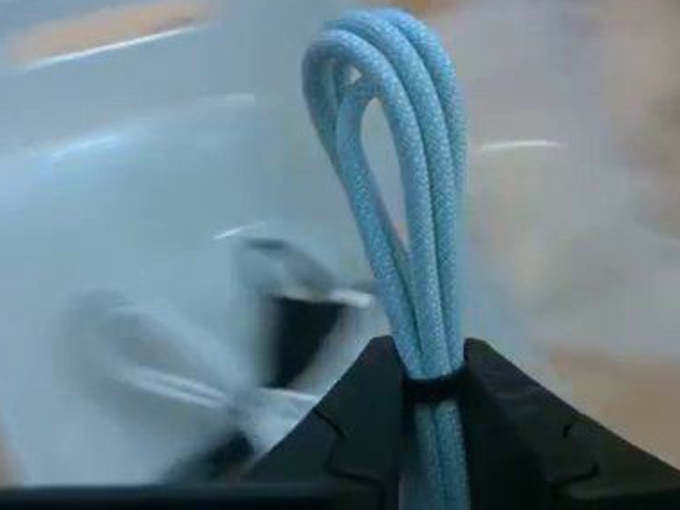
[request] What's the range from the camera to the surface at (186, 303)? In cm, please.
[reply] 21.7 cm.
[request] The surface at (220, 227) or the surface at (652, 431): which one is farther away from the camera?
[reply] The surface at (652, 431).
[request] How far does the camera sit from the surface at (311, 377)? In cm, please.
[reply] 21.4 cm.
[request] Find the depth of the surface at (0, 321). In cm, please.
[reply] 19.7 cm.
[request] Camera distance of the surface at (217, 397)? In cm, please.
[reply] 20.2 cm.
